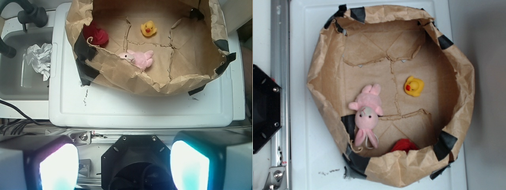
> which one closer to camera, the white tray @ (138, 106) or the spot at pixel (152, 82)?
the spot at pixel (152, 82)
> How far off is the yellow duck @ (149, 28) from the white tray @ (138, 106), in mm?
167 mm
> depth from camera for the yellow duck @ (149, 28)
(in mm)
269 mm
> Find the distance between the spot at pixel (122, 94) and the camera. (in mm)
283 mm
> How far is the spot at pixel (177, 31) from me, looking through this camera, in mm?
287 mm
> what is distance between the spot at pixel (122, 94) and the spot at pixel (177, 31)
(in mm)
189 mm
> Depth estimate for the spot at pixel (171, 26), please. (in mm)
289 mm
